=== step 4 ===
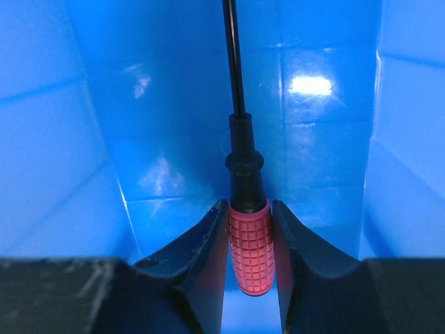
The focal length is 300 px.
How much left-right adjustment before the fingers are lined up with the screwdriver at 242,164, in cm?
Left: 0.3 cm.
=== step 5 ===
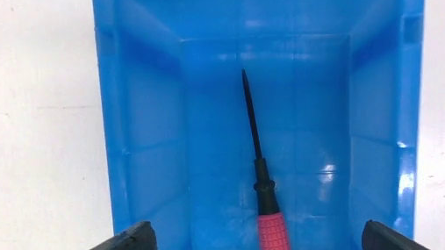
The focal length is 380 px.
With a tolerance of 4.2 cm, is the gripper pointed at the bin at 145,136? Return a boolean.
False
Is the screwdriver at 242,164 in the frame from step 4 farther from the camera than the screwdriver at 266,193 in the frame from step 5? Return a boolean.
False
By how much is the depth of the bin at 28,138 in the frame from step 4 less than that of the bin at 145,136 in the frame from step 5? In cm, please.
11.4 cm.
